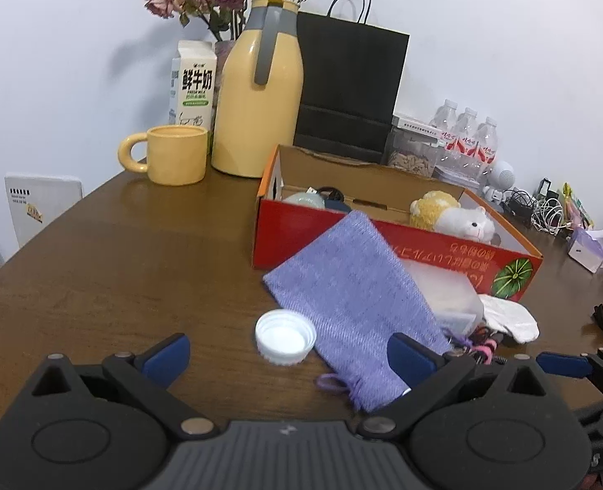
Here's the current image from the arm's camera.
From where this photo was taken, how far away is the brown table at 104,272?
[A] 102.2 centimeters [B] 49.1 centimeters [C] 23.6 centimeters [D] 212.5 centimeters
C
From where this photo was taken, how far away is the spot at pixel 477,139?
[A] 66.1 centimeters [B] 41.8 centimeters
A
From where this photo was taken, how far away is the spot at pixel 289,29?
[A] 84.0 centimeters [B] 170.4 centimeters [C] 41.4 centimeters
C
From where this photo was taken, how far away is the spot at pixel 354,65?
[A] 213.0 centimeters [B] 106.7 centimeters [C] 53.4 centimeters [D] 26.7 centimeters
C
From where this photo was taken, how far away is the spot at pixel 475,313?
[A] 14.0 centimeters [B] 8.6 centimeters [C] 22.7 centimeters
C
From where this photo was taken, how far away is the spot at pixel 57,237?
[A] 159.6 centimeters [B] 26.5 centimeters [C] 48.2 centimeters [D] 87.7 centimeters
B
